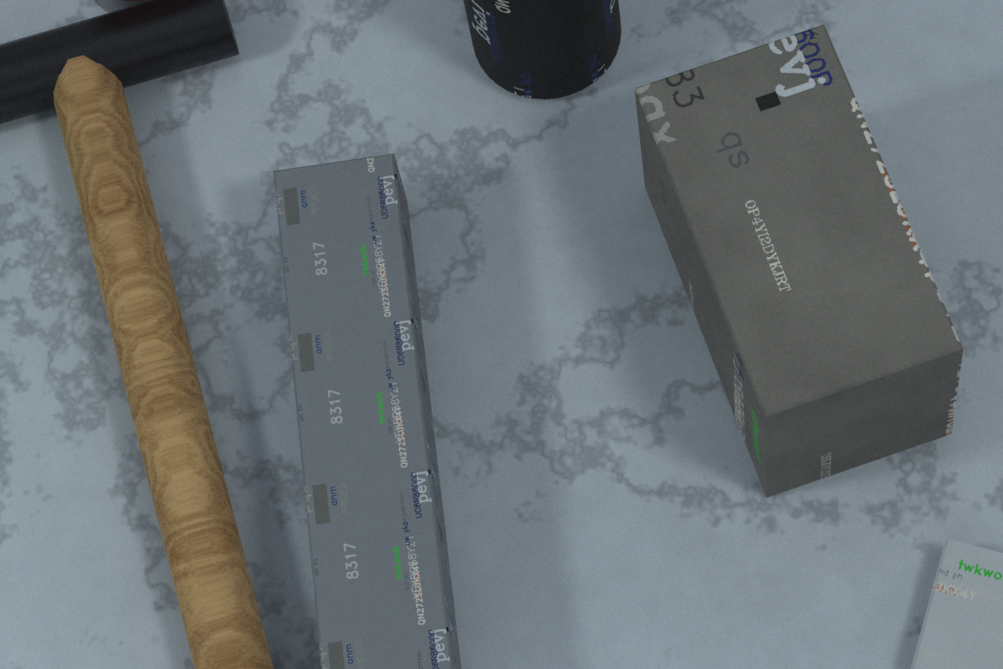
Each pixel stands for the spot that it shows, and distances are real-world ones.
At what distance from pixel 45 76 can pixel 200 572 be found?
0.642 feet

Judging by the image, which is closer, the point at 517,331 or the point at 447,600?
the point at 447,600

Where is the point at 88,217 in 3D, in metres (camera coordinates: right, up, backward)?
(-0.143, 0.040, -1.052)

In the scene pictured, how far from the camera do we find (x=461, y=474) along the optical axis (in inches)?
40.39

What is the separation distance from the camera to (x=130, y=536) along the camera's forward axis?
1028 millimetres

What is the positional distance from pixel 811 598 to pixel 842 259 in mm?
117

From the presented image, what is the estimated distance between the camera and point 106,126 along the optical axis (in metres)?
1.060

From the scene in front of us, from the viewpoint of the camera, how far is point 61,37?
107.4 cm

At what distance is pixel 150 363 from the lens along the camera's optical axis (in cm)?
102.4

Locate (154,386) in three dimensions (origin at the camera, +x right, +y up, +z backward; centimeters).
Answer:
(-11.6, -1.7, -102.0)

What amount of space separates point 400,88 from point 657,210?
4.21 inches

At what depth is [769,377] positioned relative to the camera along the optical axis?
3.106 ft

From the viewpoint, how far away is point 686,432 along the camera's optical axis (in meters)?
1.025

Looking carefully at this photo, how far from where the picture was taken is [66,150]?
107.0cm

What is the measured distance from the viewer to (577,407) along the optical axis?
103.1cm

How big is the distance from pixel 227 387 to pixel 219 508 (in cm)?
5.6

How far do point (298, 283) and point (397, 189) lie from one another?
47 millimetres

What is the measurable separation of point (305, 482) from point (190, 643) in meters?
0.065

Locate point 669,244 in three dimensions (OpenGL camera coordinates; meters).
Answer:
(0.058, 0.031, -1.044)
